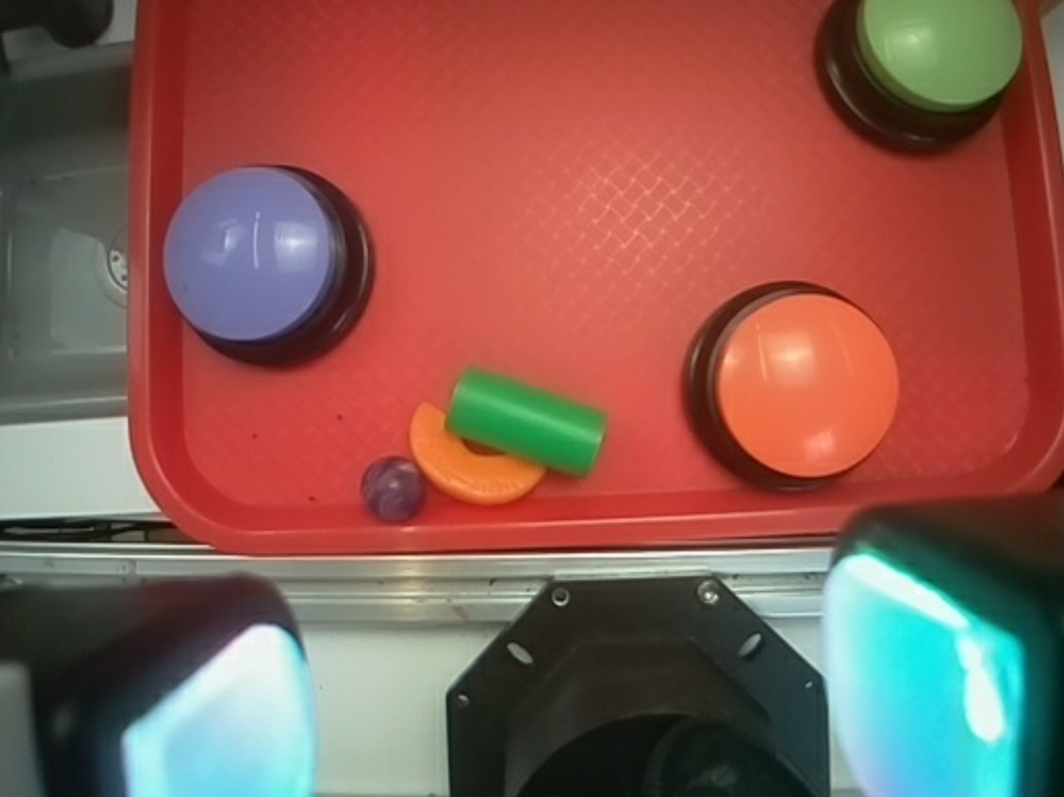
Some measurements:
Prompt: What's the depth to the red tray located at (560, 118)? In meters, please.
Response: The depth is 0.318 meters.

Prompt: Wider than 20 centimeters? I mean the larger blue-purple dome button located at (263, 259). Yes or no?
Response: No.

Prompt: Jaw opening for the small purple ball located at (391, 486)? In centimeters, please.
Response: Probably around 2.7 centimeters.

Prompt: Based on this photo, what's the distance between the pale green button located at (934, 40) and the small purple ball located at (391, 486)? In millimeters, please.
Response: Close to 308 millimeters.

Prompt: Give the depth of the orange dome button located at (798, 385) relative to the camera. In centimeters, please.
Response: Its depth is about 27.6 centimeters.

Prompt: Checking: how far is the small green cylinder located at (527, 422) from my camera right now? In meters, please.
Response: It's roughly 0.287 meters from the lens.

